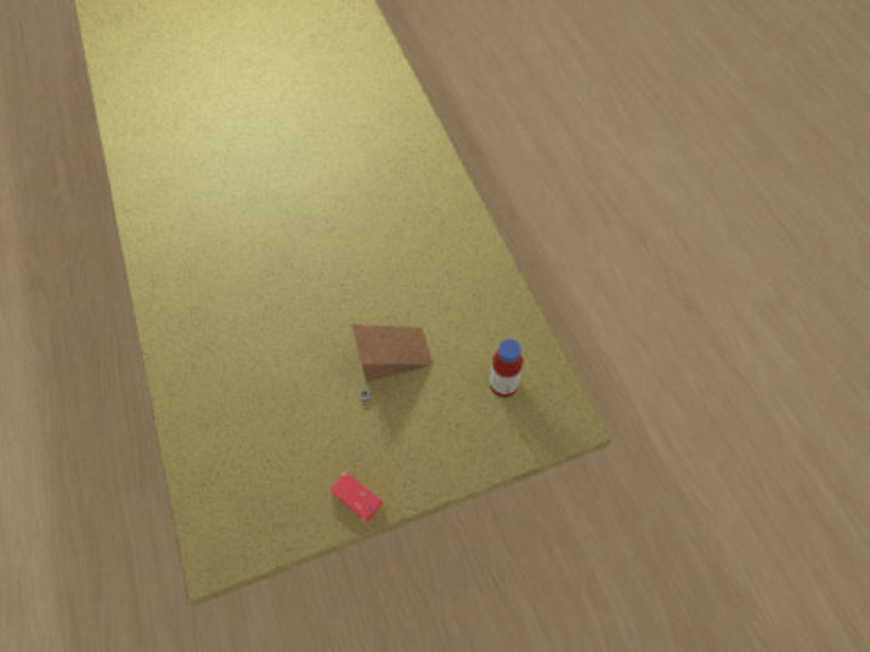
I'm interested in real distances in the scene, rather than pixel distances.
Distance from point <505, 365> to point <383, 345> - 7.7 inches
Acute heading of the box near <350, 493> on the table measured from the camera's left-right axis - 39°
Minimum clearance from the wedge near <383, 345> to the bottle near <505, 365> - 3.6 inches
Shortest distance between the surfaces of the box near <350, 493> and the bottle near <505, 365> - 9.1 inches
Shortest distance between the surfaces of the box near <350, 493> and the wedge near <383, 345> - 5.7 inches
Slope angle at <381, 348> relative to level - 31°
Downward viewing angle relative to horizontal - 60°
